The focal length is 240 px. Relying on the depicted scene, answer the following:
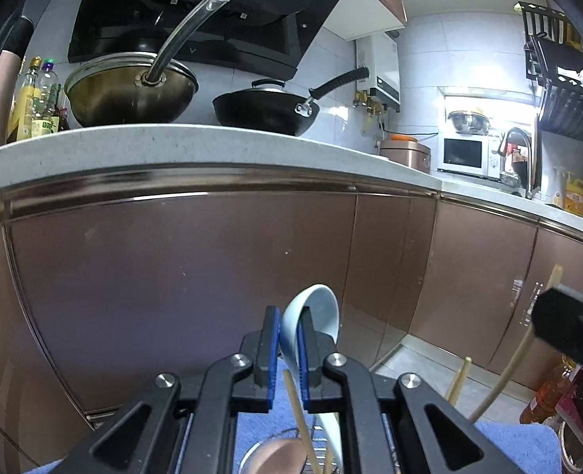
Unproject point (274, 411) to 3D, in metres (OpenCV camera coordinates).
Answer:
(-0.022, 0.230, 0.259)

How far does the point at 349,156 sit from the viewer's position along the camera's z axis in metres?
0.417

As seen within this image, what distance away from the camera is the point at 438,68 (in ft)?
3.689

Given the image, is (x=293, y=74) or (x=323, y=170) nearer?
(x=323, y=170)

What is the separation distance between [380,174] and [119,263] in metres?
0.511

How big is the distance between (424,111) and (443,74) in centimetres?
34.1

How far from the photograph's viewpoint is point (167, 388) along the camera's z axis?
2.36 inches

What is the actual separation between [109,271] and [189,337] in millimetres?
148

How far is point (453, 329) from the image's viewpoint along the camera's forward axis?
82.9cm

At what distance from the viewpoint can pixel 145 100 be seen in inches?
14.00

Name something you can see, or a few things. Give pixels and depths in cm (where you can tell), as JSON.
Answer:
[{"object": "blue cloth", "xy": [520, 449]}, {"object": "white counter", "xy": [173, 146], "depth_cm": 23.1}, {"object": "pale blue ceramic spoon", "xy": [317, 311]}, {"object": "bottle", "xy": [548, 394]}]

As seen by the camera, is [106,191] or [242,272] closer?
[106,191]

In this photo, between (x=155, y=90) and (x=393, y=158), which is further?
(x=393, y=158)

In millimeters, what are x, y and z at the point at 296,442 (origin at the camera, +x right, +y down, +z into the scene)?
(3, 124, 108)

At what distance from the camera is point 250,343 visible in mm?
93

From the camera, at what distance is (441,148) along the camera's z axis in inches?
48.91

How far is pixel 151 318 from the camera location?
0.259m

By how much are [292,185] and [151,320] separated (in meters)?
0.277
